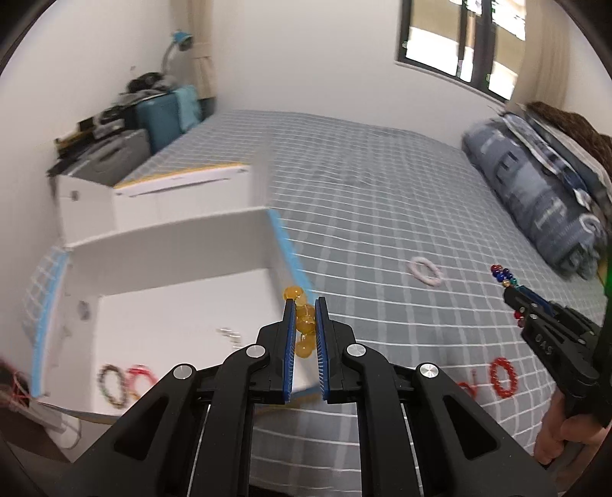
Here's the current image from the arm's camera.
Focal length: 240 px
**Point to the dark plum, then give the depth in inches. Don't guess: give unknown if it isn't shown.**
unknown

**Which is closer to the camera if you compare point (253,151) and point (312,307)? Use a full sentence.**
Of point (253,151) and point (312,307), the one in front from the camera's view is point (312,307).

**Find the teal suitcase. Give the pixel, then the depth in inches. Don't guess: give unknown if it isn't shown.**
(160,114), 30.4 inches

**How far is point (347,336) from me, looking through this camera? Use a full sentence.**
Point (347,336) has a depth from the camera of 3.4 inches.

